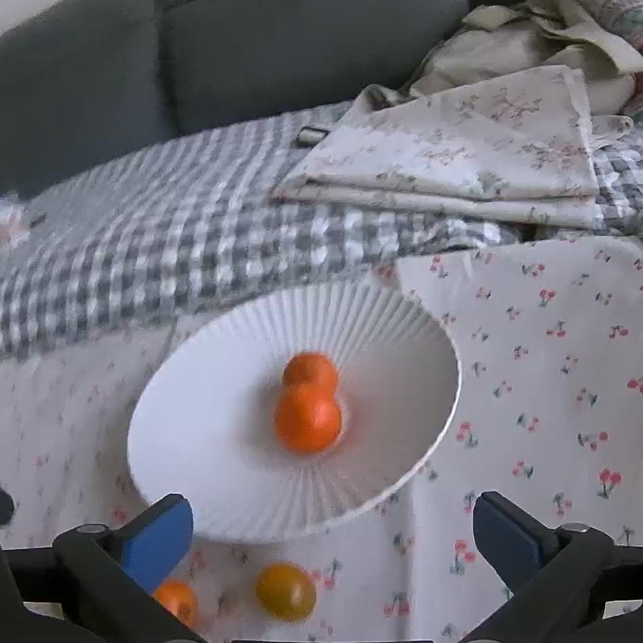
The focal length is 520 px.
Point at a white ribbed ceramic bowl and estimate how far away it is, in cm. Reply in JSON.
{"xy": [207, 396], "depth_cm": 35.5}
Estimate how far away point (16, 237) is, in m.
0.659
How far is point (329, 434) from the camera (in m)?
0.298
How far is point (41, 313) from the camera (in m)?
0.506
